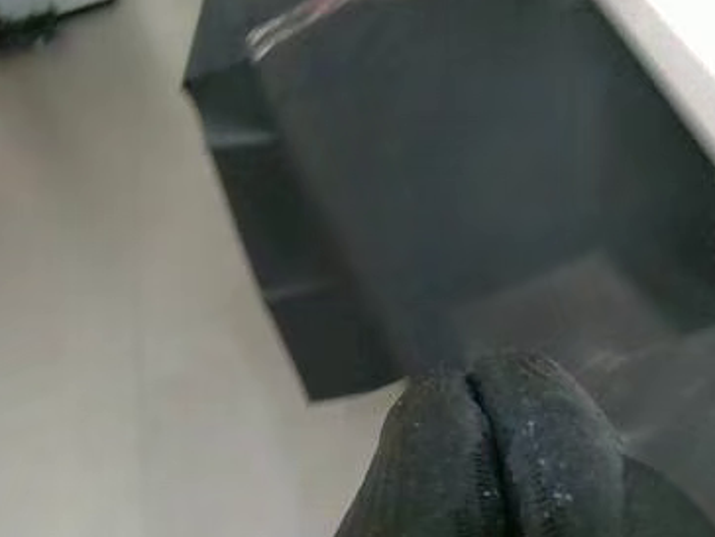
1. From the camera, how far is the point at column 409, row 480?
7.1 centimeters
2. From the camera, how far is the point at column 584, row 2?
43.5 centimeters
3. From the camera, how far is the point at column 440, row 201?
30.3 centimeters
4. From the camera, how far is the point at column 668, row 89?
32.7 centimeters
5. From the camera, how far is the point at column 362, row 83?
41.5 centimeters
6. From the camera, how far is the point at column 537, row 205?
28.7 centimeters
